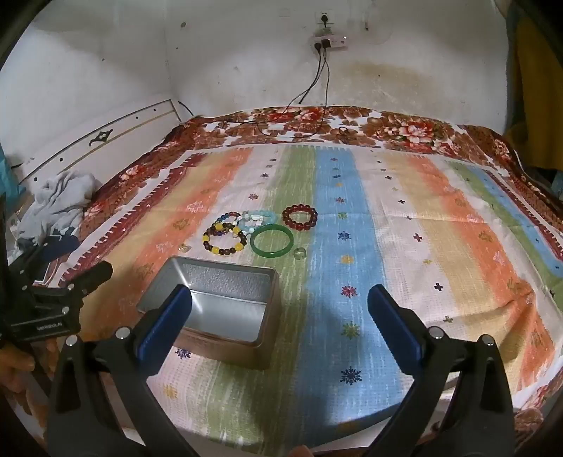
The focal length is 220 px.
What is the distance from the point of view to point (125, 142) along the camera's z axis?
0.795 m

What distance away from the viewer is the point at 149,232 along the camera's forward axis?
0.407 m

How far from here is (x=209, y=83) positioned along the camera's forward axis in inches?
40.48

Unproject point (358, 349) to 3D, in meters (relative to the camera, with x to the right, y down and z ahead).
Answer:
(0.086, 0.137, 0.204)

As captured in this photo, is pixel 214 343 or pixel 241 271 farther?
pixel 241 271

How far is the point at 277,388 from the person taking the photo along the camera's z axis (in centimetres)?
17.7

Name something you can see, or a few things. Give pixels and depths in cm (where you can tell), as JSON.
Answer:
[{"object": "yellow-and-brown bead bracelet", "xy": [224, 240]}, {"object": "pale blue-white bracelet", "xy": [256, 219]}, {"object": "dark red bead bracelet", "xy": [300, 217]}, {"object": "floral blanket", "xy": [317, 123], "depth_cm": 92.0}, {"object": "striped cloth", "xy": [422, 246], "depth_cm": 32.2}, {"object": "green bangle", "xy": [272, 240]}]

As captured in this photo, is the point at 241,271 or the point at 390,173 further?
the point at 390,173

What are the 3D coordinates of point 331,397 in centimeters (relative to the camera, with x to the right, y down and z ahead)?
(5.0, 17.0, 16.2)

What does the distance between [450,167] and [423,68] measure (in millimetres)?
627

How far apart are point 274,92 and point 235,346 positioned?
1193mm

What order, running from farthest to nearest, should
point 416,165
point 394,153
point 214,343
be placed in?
point 394,153
point 416,165
point 214,343

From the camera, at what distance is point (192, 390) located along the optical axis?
17.2cm

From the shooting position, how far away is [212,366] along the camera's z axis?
199 millimetres

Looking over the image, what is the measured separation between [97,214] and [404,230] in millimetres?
792

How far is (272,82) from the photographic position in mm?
977

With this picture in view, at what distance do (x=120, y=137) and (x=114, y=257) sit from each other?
79.2 cm

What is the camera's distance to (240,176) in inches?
22.67
